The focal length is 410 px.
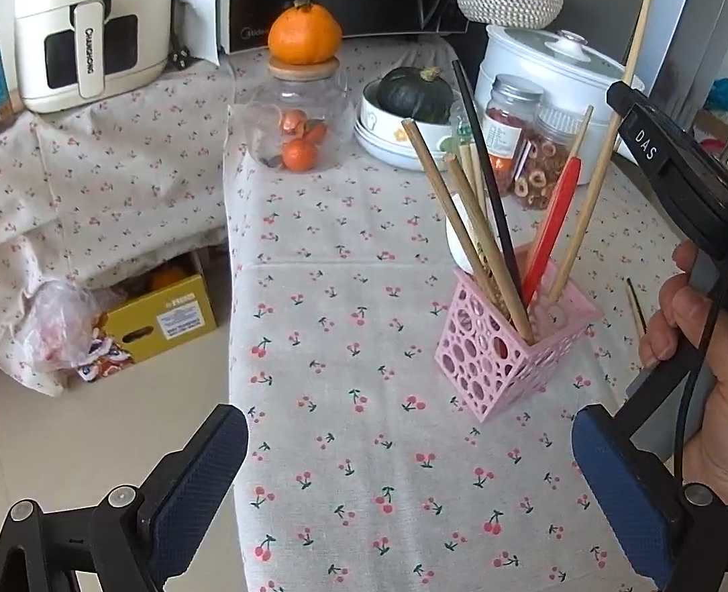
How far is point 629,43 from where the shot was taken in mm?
532

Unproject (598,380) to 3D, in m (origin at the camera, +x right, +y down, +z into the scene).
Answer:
(0.205, 0.076, 0.315)

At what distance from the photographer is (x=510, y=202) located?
1.567 feet

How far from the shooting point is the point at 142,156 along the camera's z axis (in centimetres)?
48.1

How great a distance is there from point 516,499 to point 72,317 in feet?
1.737

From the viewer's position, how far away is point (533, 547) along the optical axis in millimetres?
221

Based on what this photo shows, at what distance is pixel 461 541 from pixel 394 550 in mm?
44

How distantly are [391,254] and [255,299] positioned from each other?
0.136 m

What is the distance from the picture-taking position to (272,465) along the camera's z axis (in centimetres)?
25.4

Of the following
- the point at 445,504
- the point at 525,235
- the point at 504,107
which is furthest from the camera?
the point at 525,235

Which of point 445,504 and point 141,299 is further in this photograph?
point 141,299

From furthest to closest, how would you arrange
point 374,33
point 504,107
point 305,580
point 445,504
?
point 374,33 > point 504,107 > point 445,504 > point 305,580

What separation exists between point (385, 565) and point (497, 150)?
16.54 inches

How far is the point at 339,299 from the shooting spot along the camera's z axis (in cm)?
35.2

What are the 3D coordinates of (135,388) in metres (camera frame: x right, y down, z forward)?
(-0.382, 0.152, 0.597)

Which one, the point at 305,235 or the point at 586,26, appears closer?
the point at 305,235

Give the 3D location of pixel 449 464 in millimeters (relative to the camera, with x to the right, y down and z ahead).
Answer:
(57, 117, 264)

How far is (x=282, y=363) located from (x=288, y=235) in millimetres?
143

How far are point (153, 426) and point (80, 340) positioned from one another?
187mm

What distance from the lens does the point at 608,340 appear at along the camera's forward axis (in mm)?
346

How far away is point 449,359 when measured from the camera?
29.9 centimetres

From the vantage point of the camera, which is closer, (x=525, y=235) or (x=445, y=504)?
(x=445, y=504)

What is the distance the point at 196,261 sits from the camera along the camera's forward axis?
63.4cm
